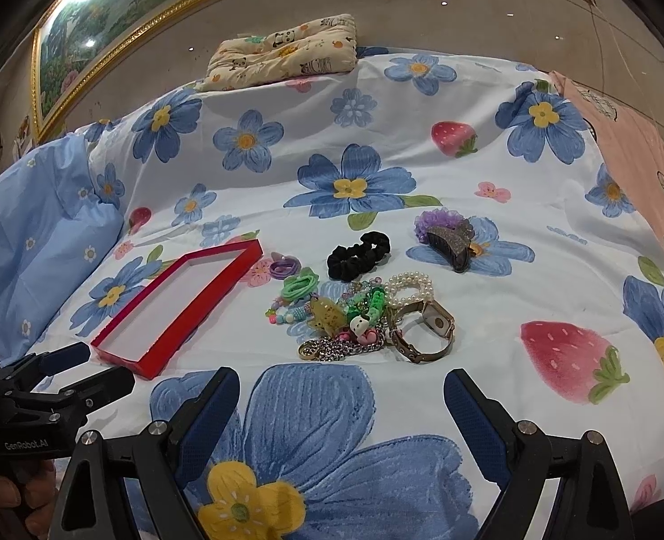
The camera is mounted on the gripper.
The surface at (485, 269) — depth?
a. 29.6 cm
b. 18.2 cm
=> a.
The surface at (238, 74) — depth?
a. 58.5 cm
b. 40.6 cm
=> a.
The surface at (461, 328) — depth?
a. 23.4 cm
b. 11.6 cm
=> a.
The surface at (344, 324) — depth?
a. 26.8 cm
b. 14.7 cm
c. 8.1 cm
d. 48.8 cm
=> a.
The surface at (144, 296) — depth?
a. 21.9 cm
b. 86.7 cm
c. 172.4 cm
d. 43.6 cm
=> d.
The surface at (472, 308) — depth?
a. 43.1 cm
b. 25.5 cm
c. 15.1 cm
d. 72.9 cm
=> b.
